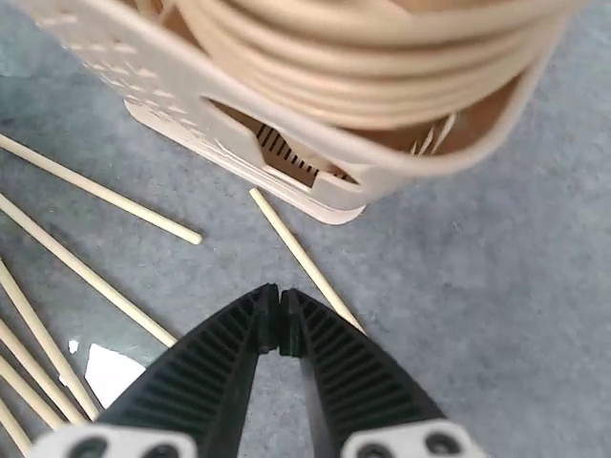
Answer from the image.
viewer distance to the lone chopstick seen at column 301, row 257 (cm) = 23.1
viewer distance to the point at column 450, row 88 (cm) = 6.8
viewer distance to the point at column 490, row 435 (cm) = 23.3
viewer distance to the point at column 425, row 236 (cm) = 23.9
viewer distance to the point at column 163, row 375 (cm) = 9.1
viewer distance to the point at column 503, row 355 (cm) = 23.6
